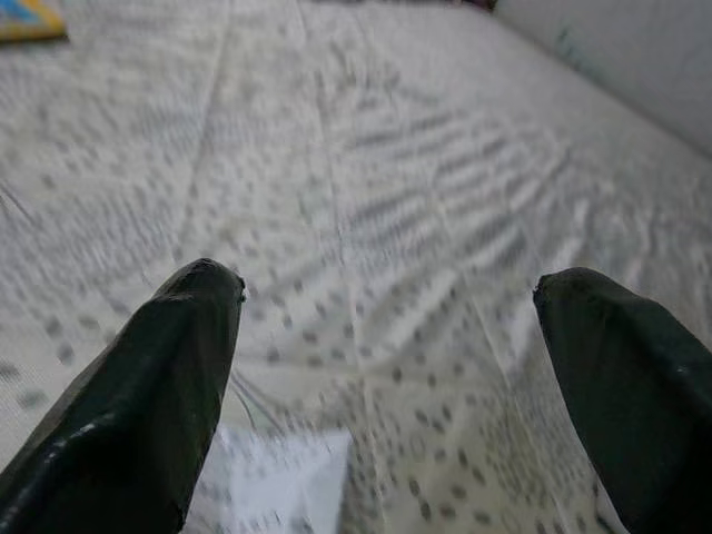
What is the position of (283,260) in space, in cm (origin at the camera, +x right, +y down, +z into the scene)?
(-4.2, -0.2, 27.3)

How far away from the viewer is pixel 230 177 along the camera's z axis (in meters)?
0.31

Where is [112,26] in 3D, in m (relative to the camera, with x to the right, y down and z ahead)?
(-0.209, -0.207, 0.394)

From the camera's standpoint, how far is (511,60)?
926 millimetres

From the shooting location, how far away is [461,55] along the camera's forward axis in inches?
31.52

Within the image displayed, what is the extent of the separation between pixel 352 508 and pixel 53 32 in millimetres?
384

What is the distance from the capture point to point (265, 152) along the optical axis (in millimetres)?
348

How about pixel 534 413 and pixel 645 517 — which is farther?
pixel 534 413

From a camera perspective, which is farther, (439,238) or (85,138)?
(439,238)

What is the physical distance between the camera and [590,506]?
0.24 m

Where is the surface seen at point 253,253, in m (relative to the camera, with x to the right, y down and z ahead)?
(-0.059, -0.006, 0.268)

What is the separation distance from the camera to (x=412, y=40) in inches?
29.14

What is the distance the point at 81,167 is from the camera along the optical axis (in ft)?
0.87

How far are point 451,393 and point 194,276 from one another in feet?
0.66

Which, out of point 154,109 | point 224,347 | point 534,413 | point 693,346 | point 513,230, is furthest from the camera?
point 513,230

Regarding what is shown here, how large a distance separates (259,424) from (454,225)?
24.7cm

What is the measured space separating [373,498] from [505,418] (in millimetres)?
100

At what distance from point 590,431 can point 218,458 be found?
14.5 centimetres

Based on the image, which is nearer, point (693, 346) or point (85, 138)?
point (693, 346)

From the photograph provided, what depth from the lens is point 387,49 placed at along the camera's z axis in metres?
0.66

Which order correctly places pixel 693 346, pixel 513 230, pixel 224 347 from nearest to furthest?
pixel 693 346 < pixel 224 347 < pixel 513 230

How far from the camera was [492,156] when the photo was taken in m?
0.53

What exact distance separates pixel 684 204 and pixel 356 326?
0.72 m
